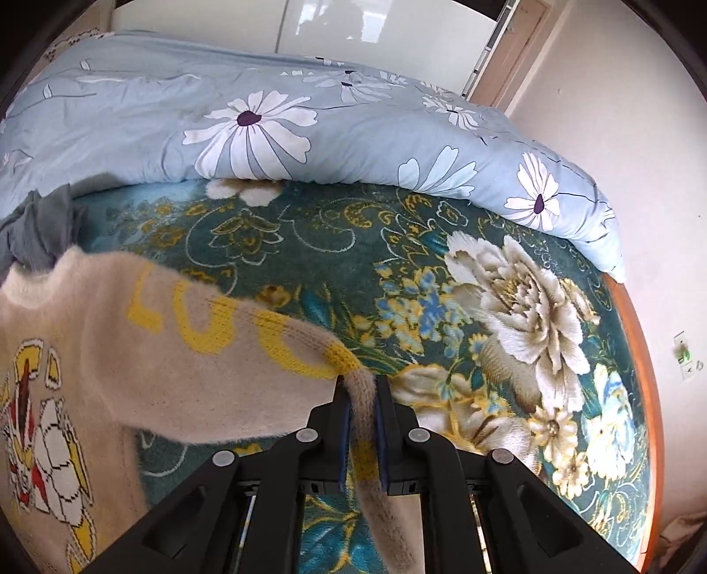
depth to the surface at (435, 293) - 0.28m
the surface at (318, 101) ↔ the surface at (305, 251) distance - 0.26m
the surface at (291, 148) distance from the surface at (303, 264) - 0.15m
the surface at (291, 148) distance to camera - 0.27m
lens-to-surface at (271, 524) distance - 0.04m
